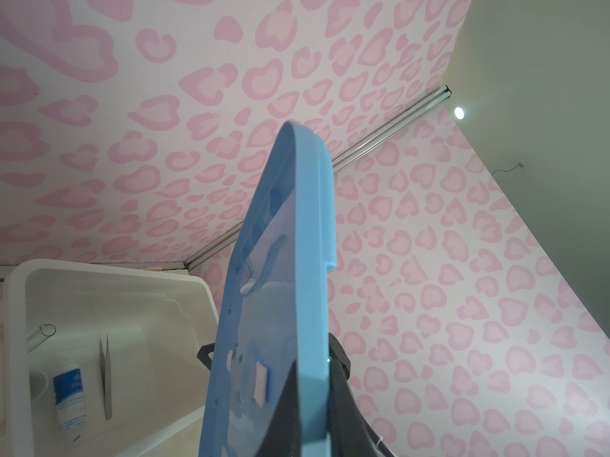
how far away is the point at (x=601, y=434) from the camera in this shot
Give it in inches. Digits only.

23.7

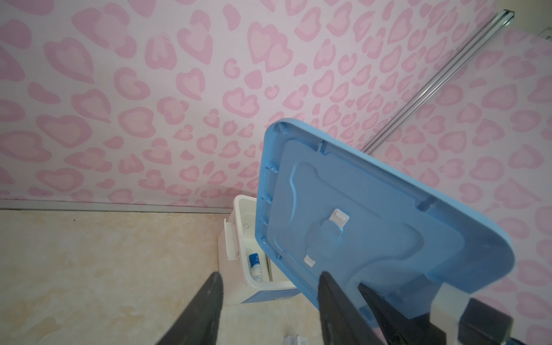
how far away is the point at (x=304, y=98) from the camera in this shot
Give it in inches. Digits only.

21.6

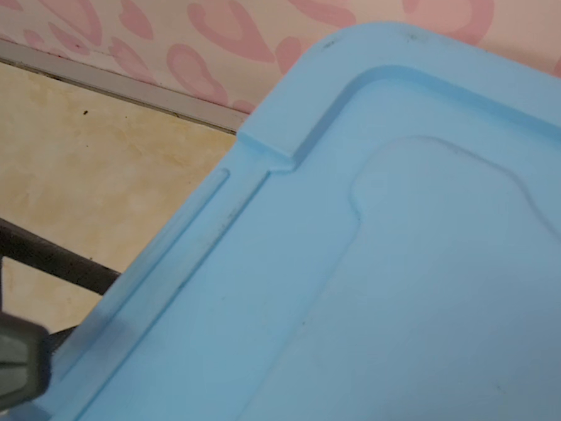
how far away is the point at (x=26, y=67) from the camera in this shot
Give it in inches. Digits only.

21.3

